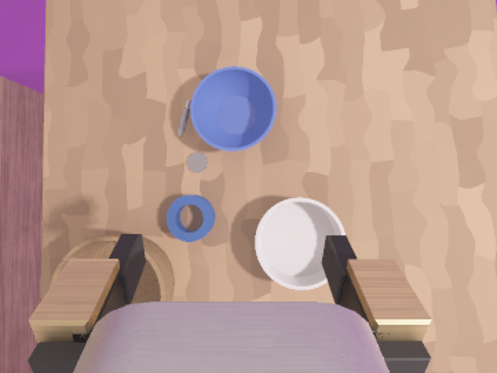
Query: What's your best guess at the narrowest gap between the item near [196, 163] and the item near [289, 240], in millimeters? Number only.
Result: 89
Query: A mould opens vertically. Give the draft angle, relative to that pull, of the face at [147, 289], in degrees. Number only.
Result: 90
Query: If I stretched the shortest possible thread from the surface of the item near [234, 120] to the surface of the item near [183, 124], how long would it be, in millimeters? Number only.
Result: 21
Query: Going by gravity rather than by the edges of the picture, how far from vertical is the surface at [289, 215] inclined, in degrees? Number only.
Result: 90
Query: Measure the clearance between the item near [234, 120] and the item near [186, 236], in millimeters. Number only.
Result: 60
